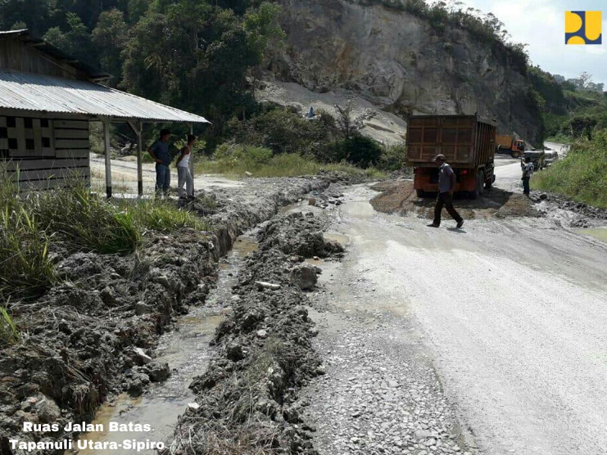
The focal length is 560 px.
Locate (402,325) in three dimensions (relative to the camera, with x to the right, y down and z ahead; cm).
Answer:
(117, 115, 660)

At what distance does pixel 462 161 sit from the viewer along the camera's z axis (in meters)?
16.8

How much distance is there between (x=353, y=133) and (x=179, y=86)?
11929 mm

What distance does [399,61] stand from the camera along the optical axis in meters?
49.4

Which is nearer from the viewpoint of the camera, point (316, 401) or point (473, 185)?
point (316, 401)

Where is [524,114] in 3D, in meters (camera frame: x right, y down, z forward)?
(22.84, -11.72, 57.66)

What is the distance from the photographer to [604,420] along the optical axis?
440 centimetres

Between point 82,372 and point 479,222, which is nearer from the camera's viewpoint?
point 82,372

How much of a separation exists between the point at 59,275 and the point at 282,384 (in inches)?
141

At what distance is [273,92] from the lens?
1636 inches

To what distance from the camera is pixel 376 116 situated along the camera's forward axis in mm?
43831

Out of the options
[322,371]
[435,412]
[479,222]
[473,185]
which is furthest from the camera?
[473,185]

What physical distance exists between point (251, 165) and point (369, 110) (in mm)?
17375

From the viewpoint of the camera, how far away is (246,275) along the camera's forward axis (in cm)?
955

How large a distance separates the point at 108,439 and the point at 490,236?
9.94 metres

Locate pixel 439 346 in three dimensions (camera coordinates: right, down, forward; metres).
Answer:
(1.43, 1.25, 5.89)

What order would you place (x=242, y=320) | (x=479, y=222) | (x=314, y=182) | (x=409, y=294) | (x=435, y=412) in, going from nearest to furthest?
(x=435, y=412) → (x=242, y=320) → (x=409, y=294) → (x=479, y=222) → (x=314, y=182)

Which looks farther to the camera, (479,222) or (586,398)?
(479,222)

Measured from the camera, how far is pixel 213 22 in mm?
36993

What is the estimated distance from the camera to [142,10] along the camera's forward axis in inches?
1914

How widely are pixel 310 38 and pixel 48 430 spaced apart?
46.7m

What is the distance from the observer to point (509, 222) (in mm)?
14684

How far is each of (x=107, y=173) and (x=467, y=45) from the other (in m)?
46.5
